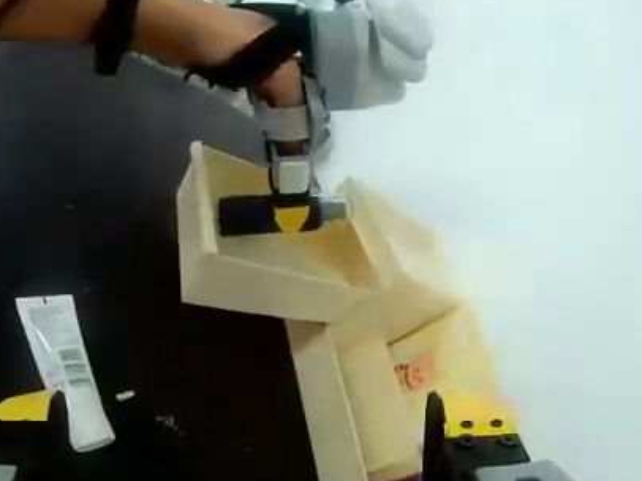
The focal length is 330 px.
Depth-wise, which is further back, the point at <204, 2> or the point at <533, 314>?
Answer:
the point at <533, 314>
From where this photo was taken, how far away is the point at <473, 331>?
Answer:
about 32.9 cm
Please tell me whether the point at <203, 439> or the point at <52, 382> is farther from the camera.
Answer:
the point at <203, 439>
How far away from the viewer does the point at <185, 121> sit?
Answer:
about 49.7 cm
